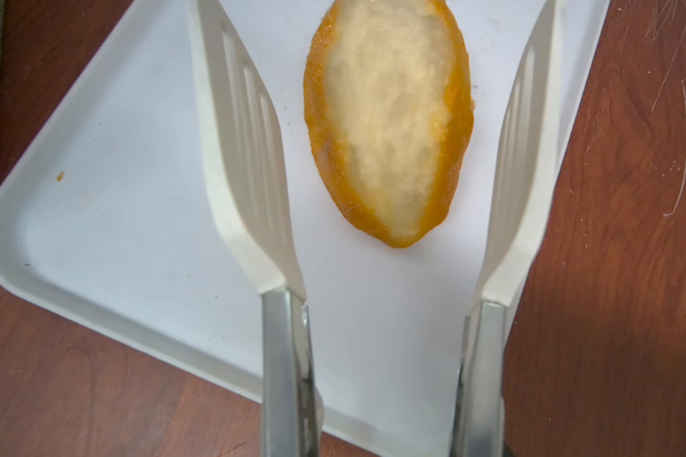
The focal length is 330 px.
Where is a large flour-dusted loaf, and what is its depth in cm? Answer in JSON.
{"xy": [387, 69], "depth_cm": 15.0}
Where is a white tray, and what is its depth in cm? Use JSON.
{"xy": [105, 245], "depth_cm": 17.0}
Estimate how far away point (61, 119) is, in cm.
17.3
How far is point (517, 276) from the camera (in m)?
0.07
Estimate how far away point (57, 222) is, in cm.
16.8
